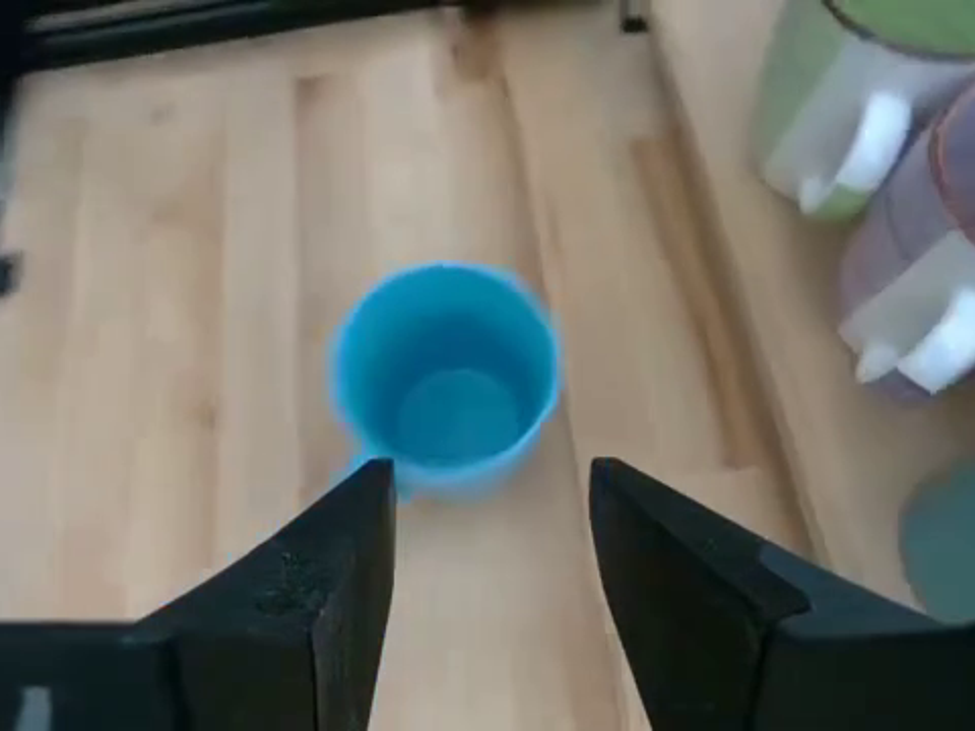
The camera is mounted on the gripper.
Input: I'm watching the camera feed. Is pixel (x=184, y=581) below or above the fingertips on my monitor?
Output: below
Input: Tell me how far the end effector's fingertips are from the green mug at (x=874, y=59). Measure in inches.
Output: 8.9 in
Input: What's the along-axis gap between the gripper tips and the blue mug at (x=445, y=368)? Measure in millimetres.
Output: 226 mm
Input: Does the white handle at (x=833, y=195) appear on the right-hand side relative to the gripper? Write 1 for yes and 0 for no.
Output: 1
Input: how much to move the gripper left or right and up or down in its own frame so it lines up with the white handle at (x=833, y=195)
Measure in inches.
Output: right 5.4 in, up 1.2 in
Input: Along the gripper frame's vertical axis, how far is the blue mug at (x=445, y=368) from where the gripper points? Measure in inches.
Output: down 2.5 in
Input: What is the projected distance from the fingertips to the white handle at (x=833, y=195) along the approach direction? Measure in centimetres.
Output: 15.9 cm
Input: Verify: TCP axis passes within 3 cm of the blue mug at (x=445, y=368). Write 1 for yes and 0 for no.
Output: 0
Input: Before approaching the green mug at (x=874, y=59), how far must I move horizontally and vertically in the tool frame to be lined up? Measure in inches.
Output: right 5.6 in, up 3.1 in
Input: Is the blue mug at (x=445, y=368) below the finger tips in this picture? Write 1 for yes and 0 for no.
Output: 0
